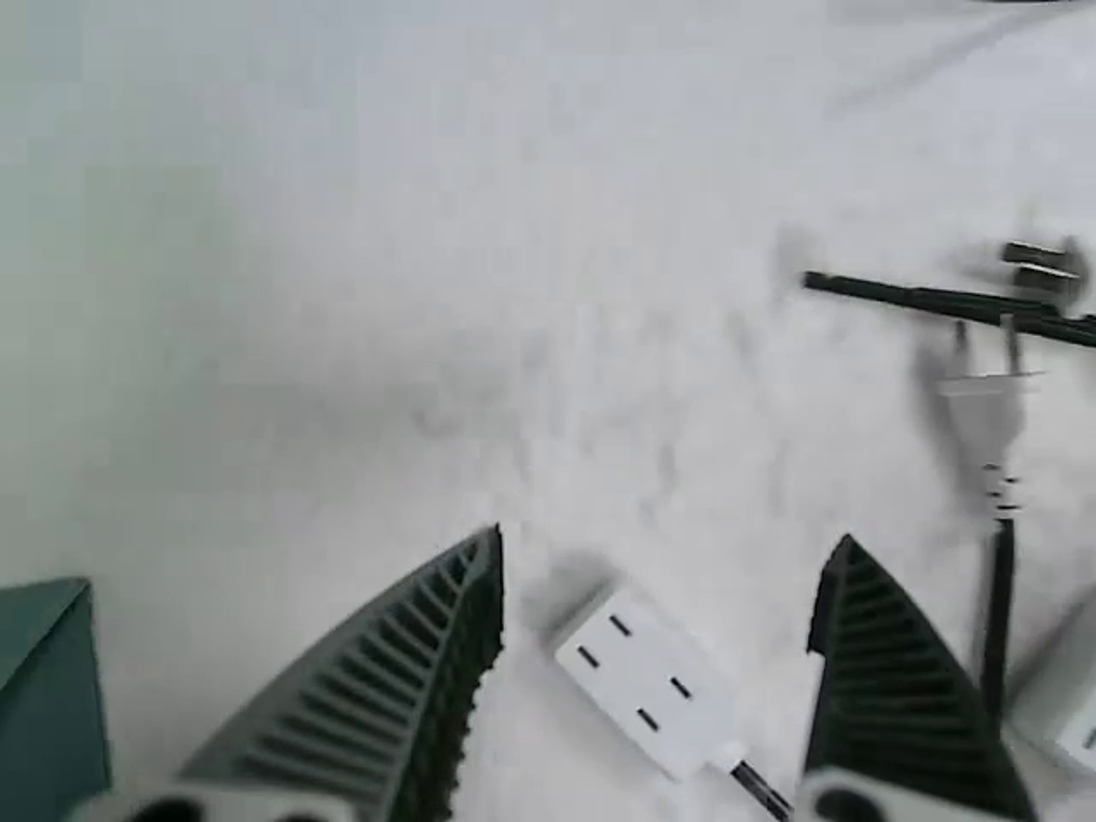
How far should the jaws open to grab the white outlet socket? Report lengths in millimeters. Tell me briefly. About 31mm, judging by the image.
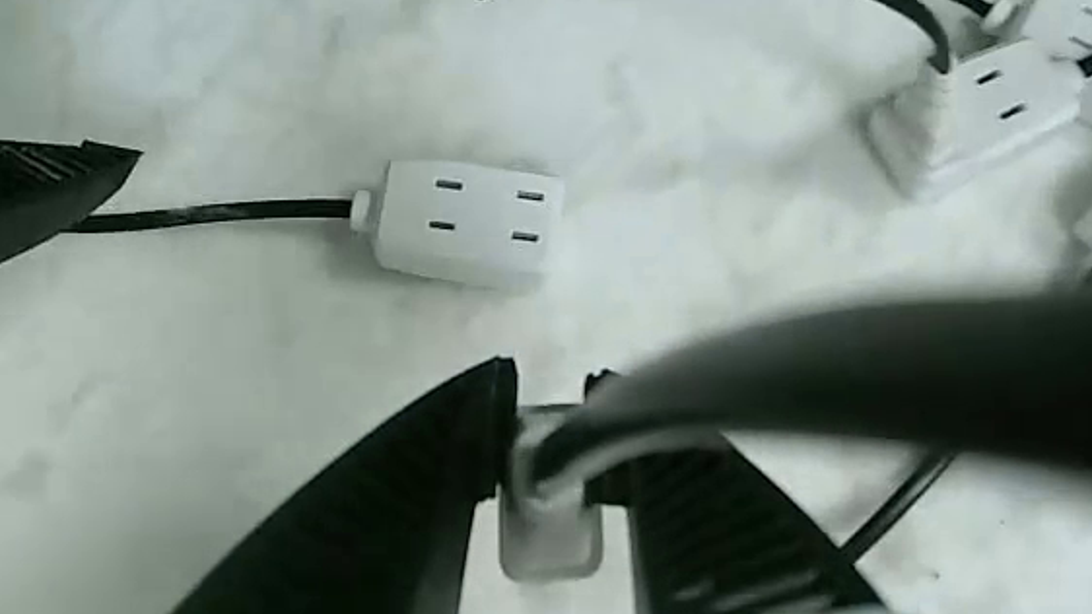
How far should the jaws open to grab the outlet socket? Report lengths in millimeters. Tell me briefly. About 33mm, judging by the image.
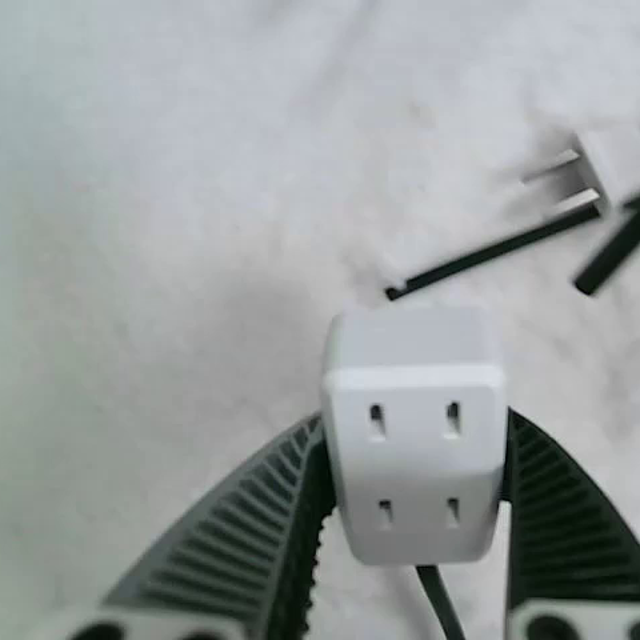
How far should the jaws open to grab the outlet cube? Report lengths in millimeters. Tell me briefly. About 31mm, judging by the image.
